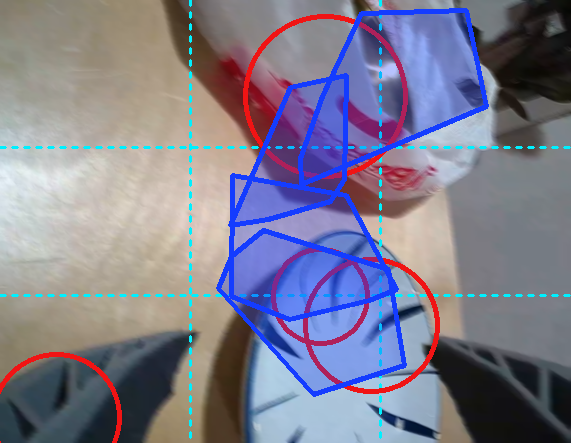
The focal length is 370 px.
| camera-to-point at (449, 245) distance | 0.469 meters. |
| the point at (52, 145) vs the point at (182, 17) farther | The point at (182, 17). |
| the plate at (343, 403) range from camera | 0.246 meters. |
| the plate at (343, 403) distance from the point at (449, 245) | 0.303 meters. |
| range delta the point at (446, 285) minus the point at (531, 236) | -0.914 meters. |
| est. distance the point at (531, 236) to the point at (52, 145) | 1.625 meters. |
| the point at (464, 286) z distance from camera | 1.491 meters. |
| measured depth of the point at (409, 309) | 0.294 meters. |
